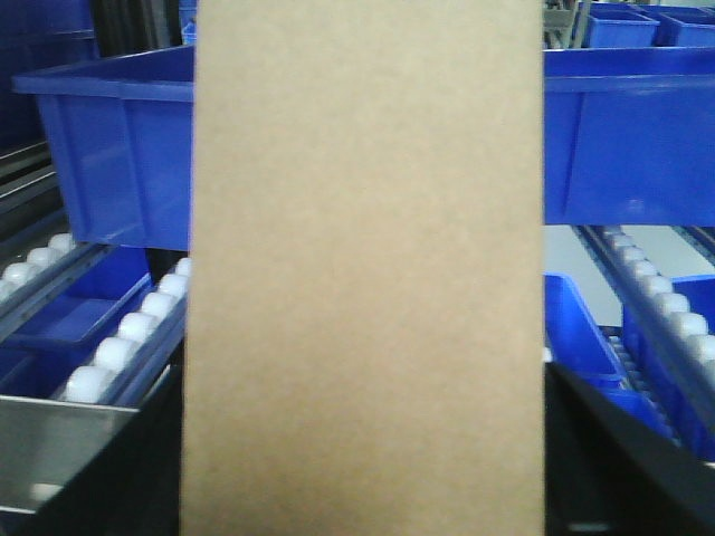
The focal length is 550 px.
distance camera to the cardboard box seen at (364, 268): 0.077 metres
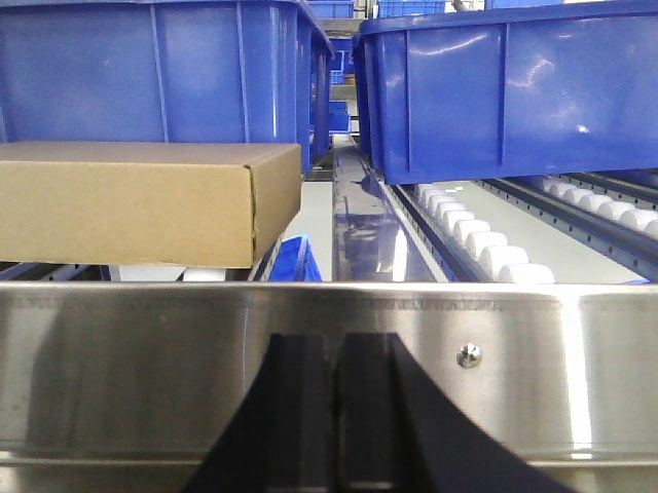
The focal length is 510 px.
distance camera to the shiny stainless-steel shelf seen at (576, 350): 0.192 metres
